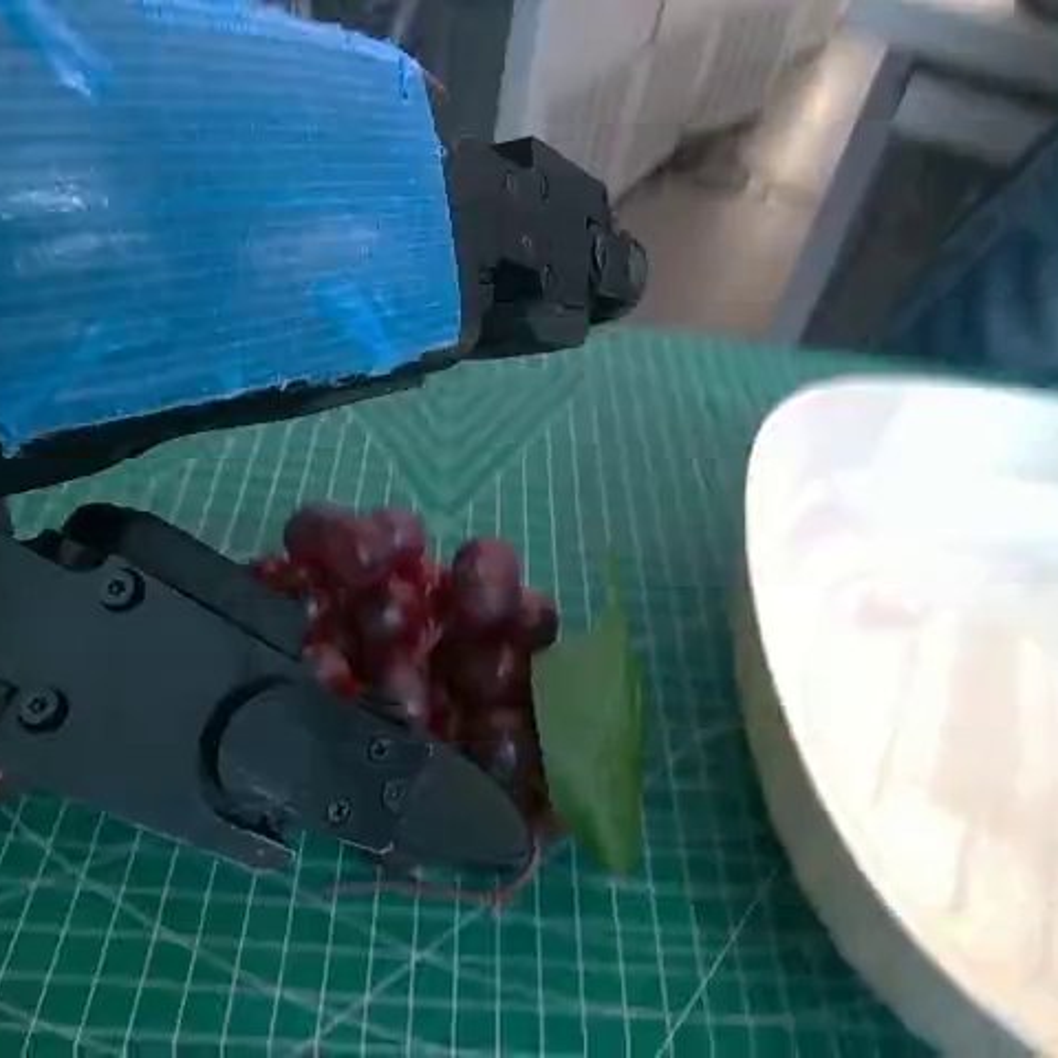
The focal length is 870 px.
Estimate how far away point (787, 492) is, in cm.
27.8
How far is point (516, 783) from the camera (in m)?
0.196
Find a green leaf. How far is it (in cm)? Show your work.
Position in the image: (589, 695)
Opposite edges: (582, 636), (605, 864)
Apparent size = sqrt((605 - 582)**2 + (864 - 636)**2) = 229 px
True size ~ 5.1 cm
Distance = focal length * true size / apparent size = 870 * 5.1 / 229 = 19.4 cm
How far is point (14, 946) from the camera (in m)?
0.188
